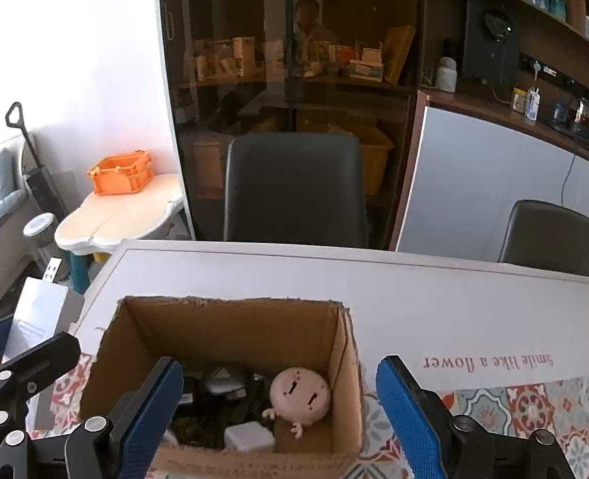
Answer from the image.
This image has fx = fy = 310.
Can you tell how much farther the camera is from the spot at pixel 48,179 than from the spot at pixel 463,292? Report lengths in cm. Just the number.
82.7
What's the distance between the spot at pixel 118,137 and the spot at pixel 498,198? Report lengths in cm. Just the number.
175.1
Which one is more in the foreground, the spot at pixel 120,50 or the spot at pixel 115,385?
spot at pixel 115,385
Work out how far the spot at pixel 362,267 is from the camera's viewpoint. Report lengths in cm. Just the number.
55.9
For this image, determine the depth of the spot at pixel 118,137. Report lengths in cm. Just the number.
139.2
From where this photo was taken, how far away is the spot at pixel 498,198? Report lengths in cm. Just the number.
93.1
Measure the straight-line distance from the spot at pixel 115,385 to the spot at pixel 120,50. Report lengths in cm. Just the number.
152.7
